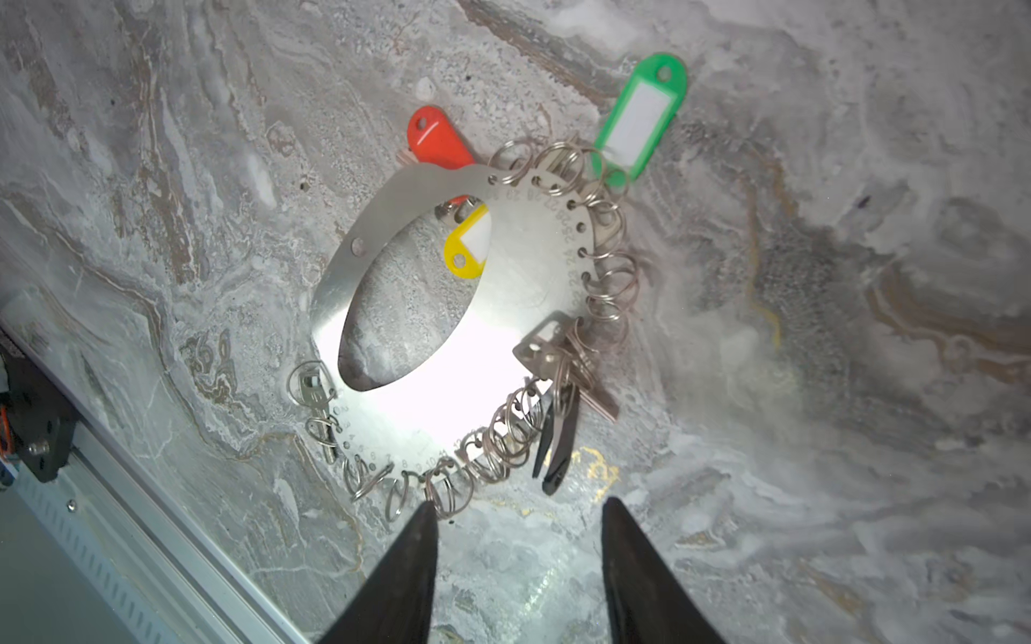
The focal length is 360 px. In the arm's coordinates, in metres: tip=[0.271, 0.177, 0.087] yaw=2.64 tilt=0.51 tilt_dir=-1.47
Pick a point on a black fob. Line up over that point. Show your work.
Black fob: pixel (563, 444)
Going straight down, the gripper lands at: (563, 423)
Error right in the picture ≈ 0.000 m
Error up in the picture ≈ -0.009 m
Picture right, in the arm's axes = (cos(yaw), sin(yaw)) = (cos(2.64), sin(2.64)) = (-0.877, 0.481)
Picture up, in the arm's axes = (-sin(yaw), cos(yaw)) = (-0.481, -0.877)
Move = error right * picture right + error up * picture up = 0.000 * (-0.877, 0.481) + (-0.009) * (-0.481, -0.877) = (0.004, 0.008) m
Goal = tip + move = (0.271, 0.177) + (0.004, 0.008) = (0.275, 0.185) m
Distance to move = sqrt(0.004^2 + 0.008^2) = 0.009 m
Already lined up (within 0.02 m)? 0.009 < 0.02, so yes
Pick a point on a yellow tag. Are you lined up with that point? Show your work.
Yellow tag: pixel (465, 250)
Going straight down, the gripper lands at: (563, 423)
Error right in the picture ≈ -0.044 m
Error up in the picture ≈ 0.073 m
Picture right, in the arm's axes = (cos(yaw), sin(yaw)) = (cos(2.64), sin(2.64)) = (-0.877, 0.481)
Picture up, in the arm's axes = (-sin(yaw), cos(yaw)) = (-0.481, -0.877)
Move = error right * picture right + error up * picture up = -0.044 * (-0.877, 0.481) + 0.073 * (-0.481, -0.877) = (0.003, -0.085) m
Goal = tip + move = (0.271, 0.177) + (0.003, -0.085) = (0.274, 0.092) m
Distance to move = sqrt(0.003^2 + (-0.085)^2) = 0.085 m
Lined up (within 0.02 m)? 0.085 >= 0.02, so no
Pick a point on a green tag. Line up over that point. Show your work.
Green tag: pixel (634, 122)
Going straight down, the gripper lands at: (563, 423)
Error right in the picture ≈ 0.029 m
Error up in the picture ≈ 0.120 m
Picture right, in the arm's axes = (cos(yaw), sin(yaw)) = (cos(2.64), sin(2.64)) = (-0.877, 0.481)
Picture up, in the arm's axes = (-sin(yaw), cos(yaw)) = (-0.481, -0.877)
Move = error right * picture right + error up * picture up = 0.029 * (-0.877, 0.481) + 0.120 * (-0.481, -0.877) = (-0.083, -0.091) m
Goal = tip + move = (0.271, 0.177) + (-0.083, -0.091) = (0.188, 0.086) m
Distance to move = sqrt((-0.083)^2 + (-0.091)^2) = 0.123 m
Already lined up (within 0.02 m)? 0.123 >= 0.02, so no
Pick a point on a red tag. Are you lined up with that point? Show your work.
Red tag: pixel (438, 140)
Going straight down, the gripper lands at: (563, 423)
Error right in the picture ≈ -0.059 m
Error up in the picture ≈ 0.123 m
Picture right, in the arm's axes = (cos(yaw), sin(yaw)) = (cos(2.64), sin(2.64)) = (-0.877, 0.481)
Picture up, in the arm's axes = (-sin(yaw), cos(yaw)) = (-0.481, -0.877)
Move = error right * picture right + error up * picture up = -0.059 * (-0.877, 0.481) + 0.123 * (-0.481, -0.877) = (-0.007, -0.136) m
Goal = tip + move = (0.271, 0.177) + (-0.007, -0.136) = (0.264, 0.041) m
Distance to move = sqrt((-0.007)^2 + (-0.136)^2) = 0.136 m
Lined up (within 0.02 m)? 0.136 >= 0.02, so no
